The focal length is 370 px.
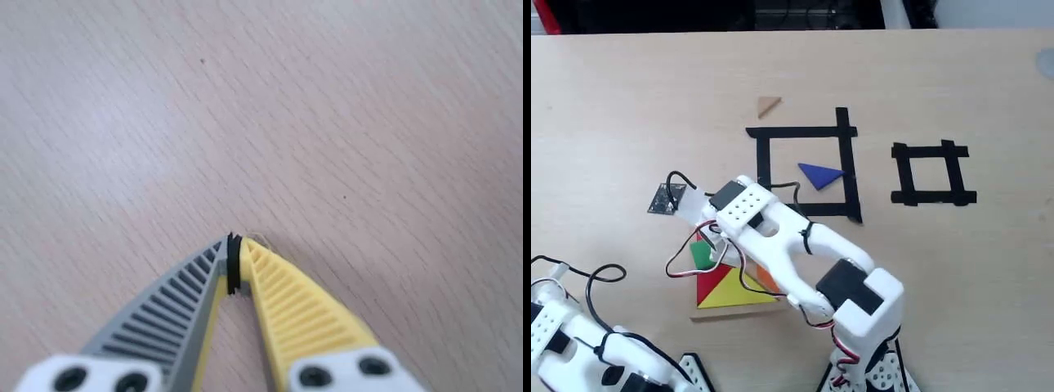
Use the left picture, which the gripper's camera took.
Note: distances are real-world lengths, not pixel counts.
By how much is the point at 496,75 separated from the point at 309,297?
3.78 inches

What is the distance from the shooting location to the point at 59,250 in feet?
0.450

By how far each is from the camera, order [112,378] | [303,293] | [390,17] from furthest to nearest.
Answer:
1. [390,17]
2. [303,293]
3. [112,378]

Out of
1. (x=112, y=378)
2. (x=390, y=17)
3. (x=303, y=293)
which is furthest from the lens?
(x=390, y=17)

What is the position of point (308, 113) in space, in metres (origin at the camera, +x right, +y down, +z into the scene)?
(0.019, -0.026, 0.127)

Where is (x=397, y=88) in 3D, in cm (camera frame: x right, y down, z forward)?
(4.8, -3.4, 12.4)

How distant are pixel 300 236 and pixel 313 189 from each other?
0.017m

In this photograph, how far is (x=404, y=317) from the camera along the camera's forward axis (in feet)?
0.425

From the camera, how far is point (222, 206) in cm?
13.2

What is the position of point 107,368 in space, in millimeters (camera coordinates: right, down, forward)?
(-28, 34, 71)

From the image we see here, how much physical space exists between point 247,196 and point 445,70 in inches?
3.06

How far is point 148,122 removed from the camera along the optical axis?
13.1 centimetres

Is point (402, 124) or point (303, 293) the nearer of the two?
point (303, 293)

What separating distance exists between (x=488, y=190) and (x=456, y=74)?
40mm

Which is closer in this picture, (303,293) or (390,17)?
(303,293)

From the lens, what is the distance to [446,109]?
0.406ft

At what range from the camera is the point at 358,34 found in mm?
124

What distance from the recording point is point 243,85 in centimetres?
12.8

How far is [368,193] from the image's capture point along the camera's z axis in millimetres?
127

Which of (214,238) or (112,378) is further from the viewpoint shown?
(214,238)

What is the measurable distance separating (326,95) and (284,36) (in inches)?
0.96

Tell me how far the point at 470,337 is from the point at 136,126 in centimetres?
13.7

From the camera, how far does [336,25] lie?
125 millimetres
